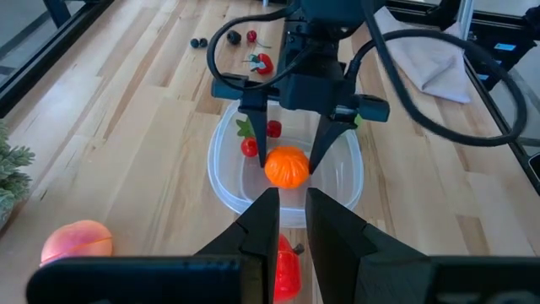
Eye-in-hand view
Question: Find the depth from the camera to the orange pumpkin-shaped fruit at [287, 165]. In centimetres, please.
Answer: 29.9 cm

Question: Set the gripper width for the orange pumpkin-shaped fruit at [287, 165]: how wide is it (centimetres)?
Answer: 5.0 cm

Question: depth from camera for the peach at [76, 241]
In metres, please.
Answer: 0.244 m

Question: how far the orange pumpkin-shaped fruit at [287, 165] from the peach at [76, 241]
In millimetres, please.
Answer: 212 mm

